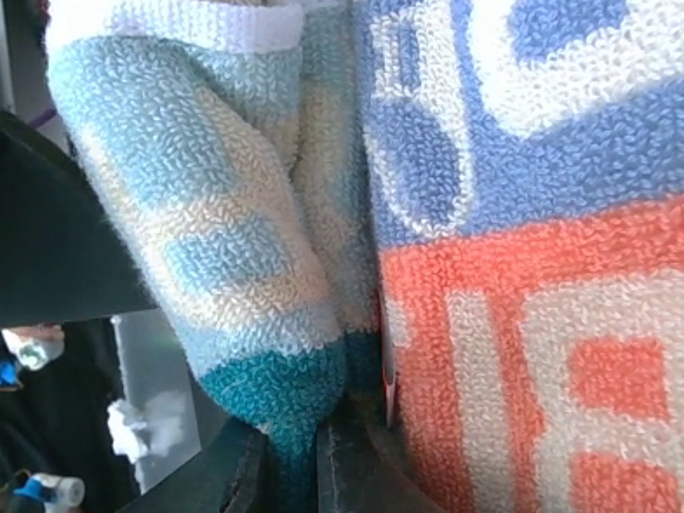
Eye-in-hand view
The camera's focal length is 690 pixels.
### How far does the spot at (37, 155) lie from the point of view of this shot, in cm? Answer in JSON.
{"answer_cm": 17.8}

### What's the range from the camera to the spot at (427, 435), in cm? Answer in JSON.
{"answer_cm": 10.7}

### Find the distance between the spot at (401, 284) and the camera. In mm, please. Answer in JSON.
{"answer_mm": 109}

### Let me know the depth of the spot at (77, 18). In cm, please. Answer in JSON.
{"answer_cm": 10.2}

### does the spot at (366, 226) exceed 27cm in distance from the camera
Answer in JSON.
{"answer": false}

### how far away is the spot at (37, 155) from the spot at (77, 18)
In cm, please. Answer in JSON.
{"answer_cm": 8.7}

